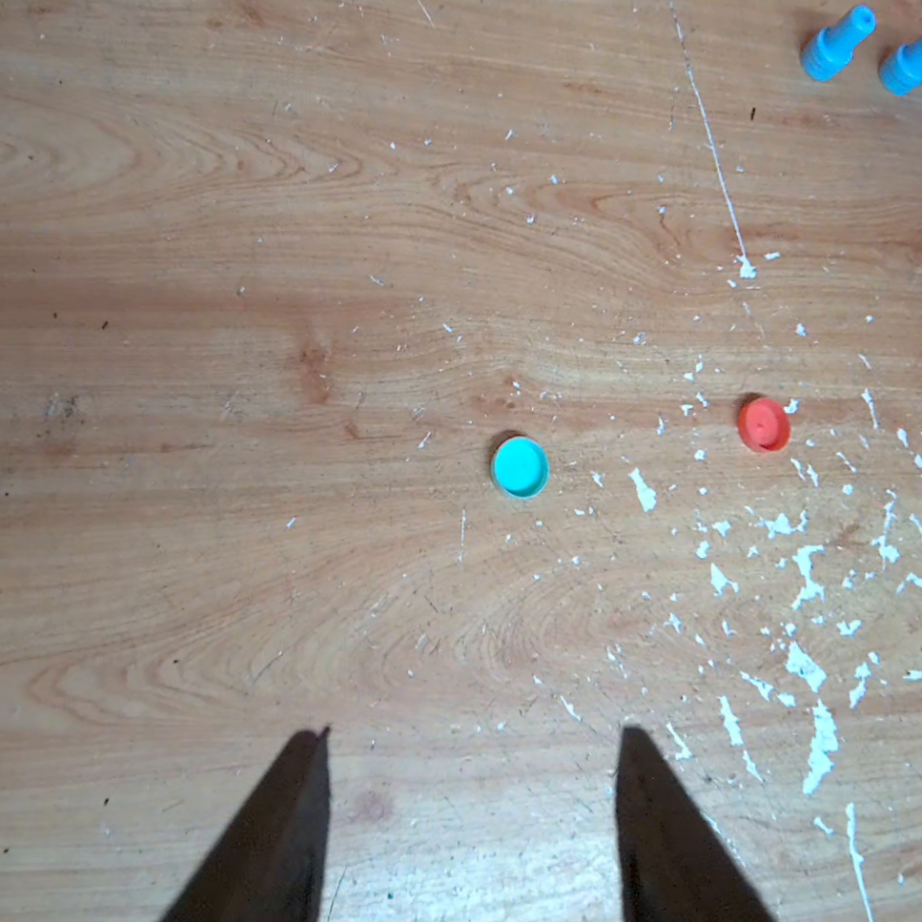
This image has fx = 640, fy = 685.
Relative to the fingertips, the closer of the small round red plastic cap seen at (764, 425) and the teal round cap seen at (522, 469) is the teal round cap.
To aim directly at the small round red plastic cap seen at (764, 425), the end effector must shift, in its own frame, down.
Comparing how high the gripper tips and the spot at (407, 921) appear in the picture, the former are higher.
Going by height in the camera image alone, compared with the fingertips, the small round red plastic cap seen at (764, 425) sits higher.
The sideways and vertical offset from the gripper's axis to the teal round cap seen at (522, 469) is 2.7 cm to the right and 7.1 cm down.
